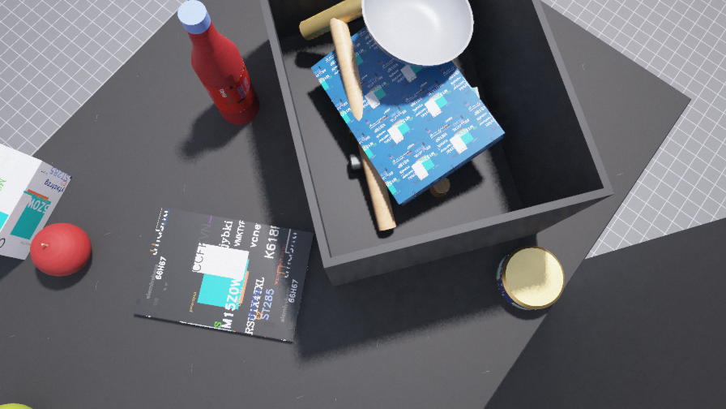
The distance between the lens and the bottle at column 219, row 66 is 59.8 cm.
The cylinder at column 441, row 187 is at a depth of 70.2 cm.
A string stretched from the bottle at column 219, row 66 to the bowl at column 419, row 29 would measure 26.3 cm.
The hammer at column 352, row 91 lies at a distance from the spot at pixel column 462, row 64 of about 20.2 cm.
